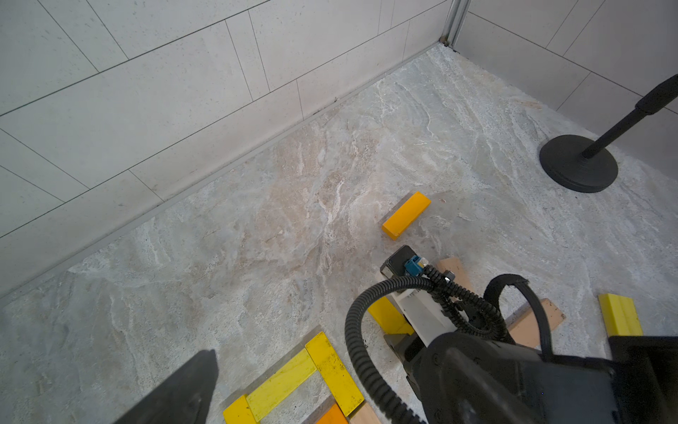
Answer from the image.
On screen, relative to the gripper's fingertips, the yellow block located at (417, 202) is higher.
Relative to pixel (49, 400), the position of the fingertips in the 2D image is higher.
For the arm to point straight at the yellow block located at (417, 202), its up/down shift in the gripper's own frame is 2.5 inches down.
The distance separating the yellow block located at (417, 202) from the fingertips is 13.5 inches.
